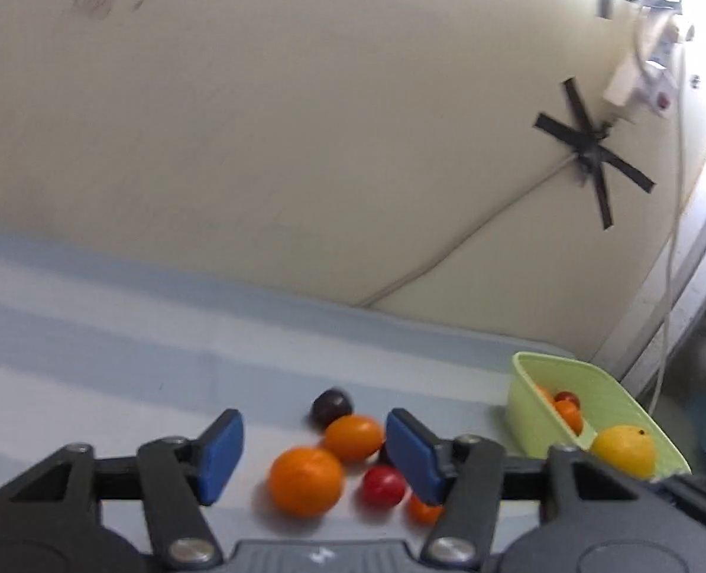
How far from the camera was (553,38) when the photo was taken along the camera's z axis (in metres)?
0.35

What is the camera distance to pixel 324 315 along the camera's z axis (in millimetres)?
407

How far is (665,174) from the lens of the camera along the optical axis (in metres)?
0.48

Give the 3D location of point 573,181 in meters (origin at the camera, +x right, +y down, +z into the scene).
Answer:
(0.251, -0.122, 0.447)

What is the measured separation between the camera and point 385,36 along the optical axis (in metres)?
0.33

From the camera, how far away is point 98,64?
27.5 cm

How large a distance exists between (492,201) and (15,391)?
438mm

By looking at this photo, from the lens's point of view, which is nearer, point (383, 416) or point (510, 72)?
point (383, 416)

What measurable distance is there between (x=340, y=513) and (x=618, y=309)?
570 mm

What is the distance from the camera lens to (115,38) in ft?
0.88

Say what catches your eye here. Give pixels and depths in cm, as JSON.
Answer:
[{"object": "cream wall", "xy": [252, 117], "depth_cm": 33.6}, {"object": "striped cloth", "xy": [15, 336], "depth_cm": 21.5}, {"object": "loose fruit", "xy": [306, 481], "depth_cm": 19.0}, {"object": "green bin", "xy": [606, 389], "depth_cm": 39.9}]

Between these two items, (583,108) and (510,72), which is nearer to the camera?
(510,72)

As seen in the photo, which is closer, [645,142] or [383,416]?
[383,416]

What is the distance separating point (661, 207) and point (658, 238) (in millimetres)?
52

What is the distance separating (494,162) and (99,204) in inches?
14.57

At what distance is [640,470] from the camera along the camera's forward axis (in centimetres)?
27.7

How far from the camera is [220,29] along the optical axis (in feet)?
0.95

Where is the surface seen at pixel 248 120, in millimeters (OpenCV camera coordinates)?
(-84, -137, 336)
